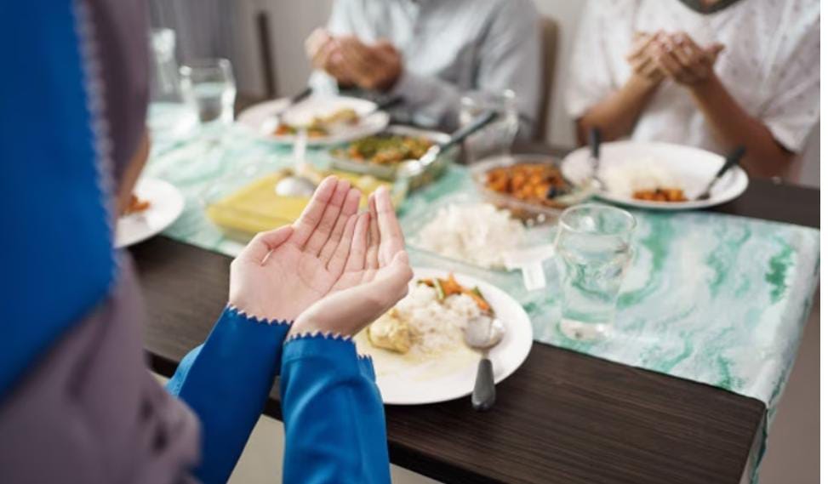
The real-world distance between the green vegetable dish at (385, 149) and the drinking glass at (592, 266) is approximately 0.47 metres.
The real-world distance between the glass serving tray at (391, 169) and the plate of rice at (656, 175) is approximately 0.35 metres.
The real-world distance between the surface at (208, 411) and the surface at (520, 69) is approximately 1.03 metres.
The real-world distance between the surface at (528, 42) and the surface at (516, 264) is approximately 0.68 metres.
